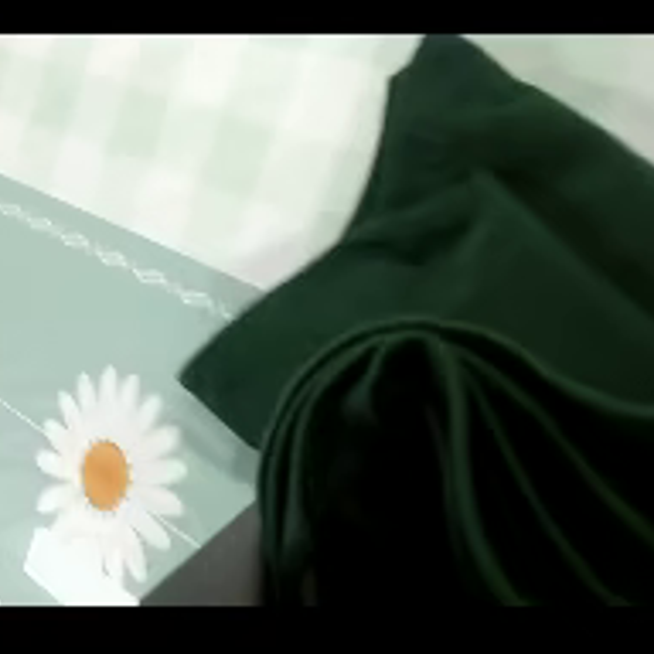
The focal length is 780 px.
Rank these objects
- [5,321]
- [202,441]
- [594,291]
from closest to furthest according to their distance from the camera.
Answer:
1. [594,291]
2. [202,441]
3. [5,321]

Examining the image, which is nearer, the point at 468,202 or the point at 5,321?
the point at 468,202

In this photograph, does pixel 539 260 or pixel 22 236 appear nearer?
pixel 539 260

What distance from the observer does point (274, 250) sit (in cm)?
39.8

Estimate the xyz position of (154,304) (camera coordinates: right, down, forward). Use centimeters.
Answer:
(-9.7, -1.3, 43.6)

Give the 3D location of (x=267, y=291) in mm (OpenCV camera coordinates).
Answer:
(-28, -17, 369)

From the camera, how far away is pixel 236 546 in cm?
15.4

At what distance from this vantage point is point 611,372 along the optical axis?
297mm

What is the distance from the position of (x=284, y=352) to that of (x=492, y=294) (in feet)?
0.32

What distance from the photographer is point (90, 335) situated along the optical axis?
18.07 inches

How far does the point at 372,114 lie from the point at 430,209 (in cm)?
6.6

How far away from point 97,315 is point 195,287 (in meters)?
0.08

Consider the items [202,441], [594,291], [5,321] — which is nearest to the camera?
[594,291]

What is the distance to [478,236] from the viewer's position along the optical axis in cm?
33.1

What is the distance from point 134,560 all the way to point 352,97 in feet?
0.88

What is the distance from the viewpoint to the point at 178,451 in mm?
412

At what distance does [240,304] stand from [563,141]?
17.3cm

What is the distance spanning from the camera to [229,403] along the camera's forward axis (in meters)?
0.37

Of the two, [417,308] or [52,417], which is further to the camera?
[52,417]

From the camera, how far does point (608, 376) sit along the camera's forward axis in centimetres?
29.7

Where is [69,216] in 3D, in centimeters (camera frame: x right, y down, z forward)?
(-16.1, -6.9, 48.4)

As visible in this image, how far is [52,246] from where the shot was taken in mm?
488
